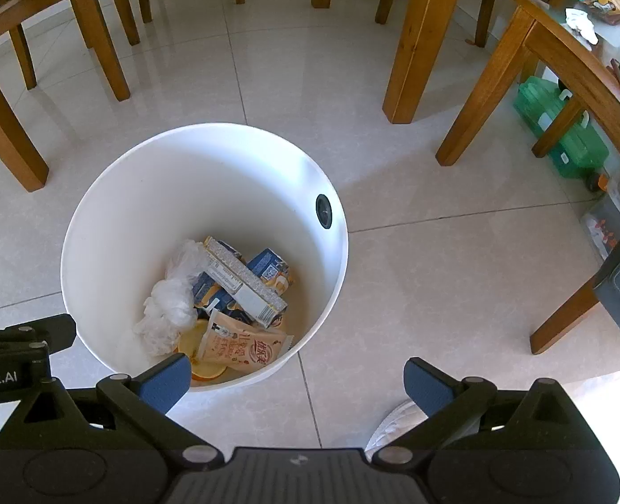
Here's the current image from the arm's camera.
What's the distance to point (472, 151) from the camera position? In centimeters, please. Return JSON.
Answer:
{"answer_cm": 70.4}
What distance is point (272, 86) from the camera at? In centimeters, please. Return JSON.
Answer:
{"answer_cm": 74.8}
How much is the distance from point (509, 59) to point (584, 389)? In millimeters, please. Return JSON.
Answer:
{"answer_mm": 649}
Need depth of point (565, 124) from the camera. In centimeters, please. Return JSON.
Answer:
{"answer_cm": 63.5}
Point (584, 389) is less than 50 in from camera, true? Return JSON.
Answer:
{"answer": true}
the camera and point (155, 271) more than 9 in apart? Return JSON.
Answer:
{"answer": true}
